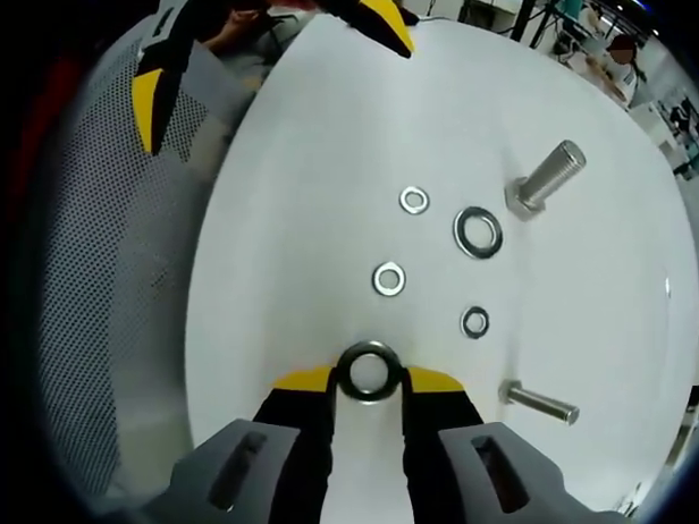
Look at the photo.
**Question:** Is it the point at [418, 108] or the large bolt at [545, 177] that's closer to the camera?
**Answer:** The large bolt at [545, 177] is closer to the camera.

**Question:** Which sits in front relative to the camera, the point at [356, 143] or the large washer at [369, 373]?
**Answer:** Closer: the large washer at [369, 373]

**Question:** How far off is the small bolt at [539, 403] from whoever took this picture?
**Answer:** Estimated at 0.077 metres.

